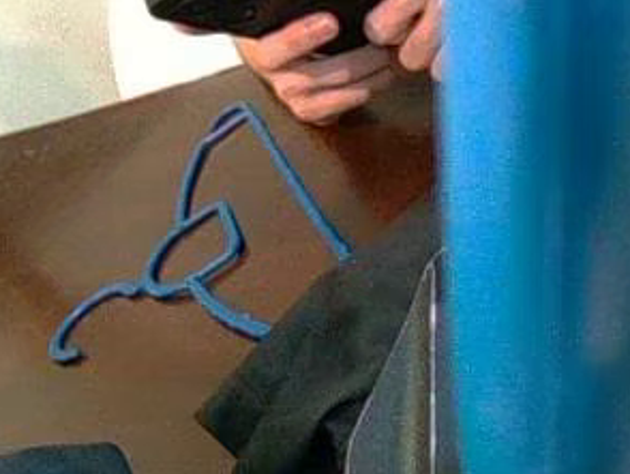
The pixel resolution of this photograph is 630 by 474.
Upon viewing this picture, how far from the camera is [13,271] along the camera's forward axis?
2.319 feet

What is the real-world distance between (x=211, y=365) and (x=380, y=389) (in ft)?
1.24

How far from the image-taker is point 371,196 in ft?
1.60

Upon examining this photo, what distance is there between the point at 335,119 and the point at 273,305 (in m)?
0.18

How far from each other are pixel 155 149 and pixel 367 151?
276 mm

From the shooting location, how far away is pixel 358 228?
1.546 feet

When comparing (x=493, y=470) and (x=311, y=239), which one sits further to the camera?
(x=311, y=239)

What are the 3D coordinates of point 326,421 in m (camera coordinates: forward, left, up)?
(0.308, -0.005, -0.062)

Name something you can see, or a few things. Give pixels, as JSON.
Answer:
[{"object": "hanger", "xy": [159, 288]}]

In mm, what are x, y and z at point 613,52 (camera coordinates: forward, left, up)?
(46, -17, 10)

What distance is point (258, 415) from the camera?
0.37 meters

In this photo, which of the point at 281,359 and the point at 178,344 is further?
the point at 178,344

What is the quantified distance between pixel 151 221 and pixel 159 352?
160 millimetres

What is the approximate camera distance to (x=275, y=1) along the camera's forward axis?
1.435ft

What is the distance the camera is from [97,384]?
1.652ft

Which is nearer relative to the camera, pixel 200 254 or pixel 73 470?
pixel 73 470

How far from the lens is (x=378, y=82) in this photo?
0.51 meters

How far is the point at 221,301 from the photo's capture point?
0.50 metres
